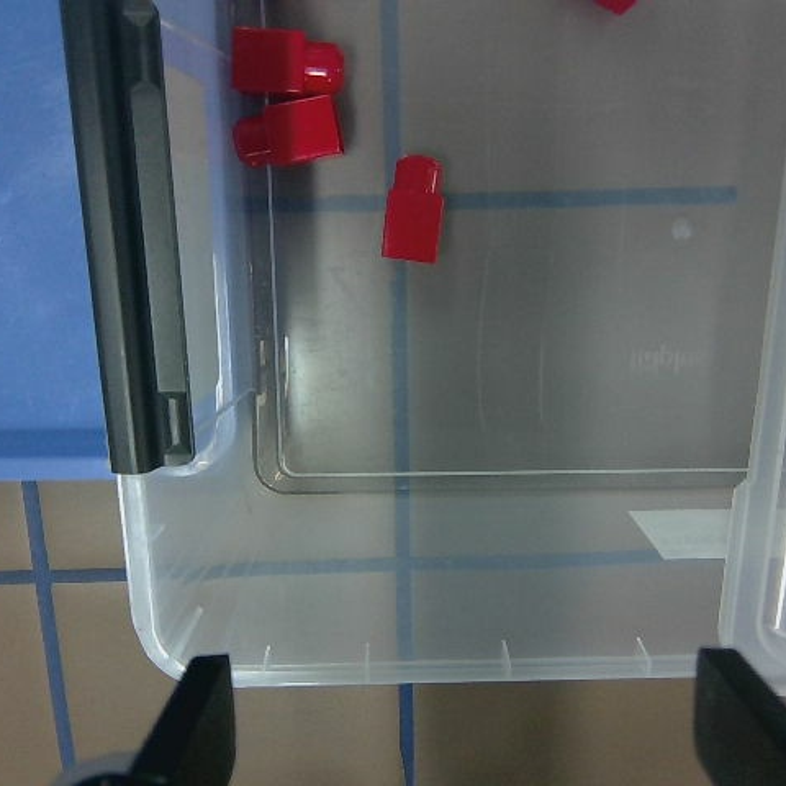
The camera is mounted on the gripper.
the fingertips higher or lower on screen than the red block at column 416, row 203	Lower.
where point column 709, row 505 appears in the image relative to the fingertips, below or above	Above.
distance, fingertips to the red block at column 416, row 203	12.0 inches.
